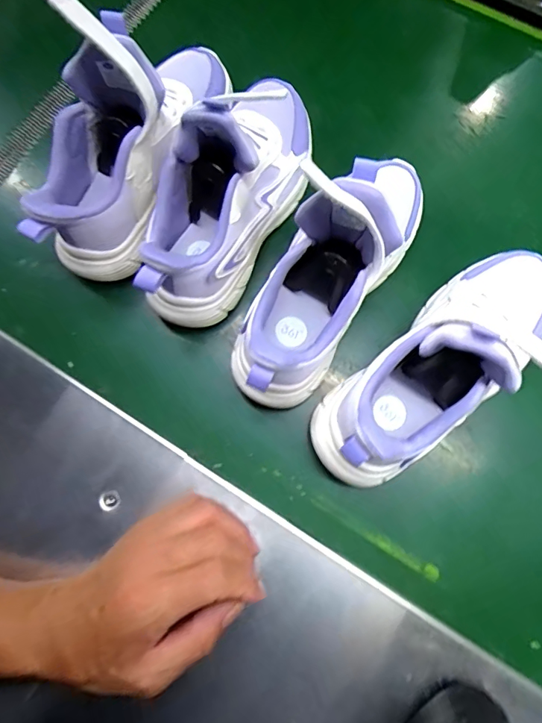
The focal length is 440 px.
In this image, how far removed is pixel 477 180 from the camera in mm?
415

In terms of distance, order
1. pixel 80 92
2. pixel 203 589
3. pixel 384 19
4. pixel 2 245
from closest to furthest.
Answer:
pixel 203 589, pixel 80 92, pixel 2 245, pixel 384 19

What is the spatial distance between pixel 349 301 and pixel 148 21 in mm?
421

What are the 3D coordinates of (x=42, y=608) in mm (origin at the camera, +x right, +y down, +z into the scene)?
(-144, 154, 305)

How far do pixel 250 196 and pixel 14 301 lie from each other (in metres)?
0.245

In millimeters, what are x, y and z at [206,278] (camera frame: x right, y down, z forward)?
(-49, -66, 339)

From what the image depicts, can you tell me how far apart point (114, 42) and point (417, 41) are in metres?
0.365

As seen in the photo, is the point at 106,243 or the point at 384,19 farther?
the point at 384,19

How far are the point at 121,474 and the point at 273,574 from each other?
139 millimetres

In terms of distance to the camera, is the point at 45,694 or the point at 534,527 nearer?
the point at 45,694

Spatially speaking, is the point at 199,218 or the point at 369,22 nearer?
the point at 199,218

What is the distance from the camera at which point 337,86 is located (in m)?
0.470

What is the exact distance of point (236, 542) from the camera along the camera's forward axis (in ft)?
1.020

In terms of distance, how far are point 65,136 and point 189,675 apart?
41.0 cm

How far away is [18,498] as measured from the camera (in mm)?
360

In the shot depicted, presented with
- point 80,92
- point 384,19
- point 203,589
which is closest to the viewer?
point 203,589

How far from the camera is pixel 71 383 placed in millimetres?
367

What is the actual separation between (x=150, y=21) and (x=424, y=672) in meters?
0.661

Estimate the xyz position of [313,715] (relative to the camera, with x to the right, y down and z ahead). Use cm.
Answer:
(3.0, 24.1, 33.2)

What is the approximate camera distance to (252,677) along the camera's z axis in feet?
1.109

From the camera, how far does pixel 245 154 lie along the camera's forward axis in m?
0.293

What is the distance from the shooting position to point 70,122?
328 mm

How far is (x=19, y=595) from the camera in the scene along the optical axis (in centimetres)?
31.6
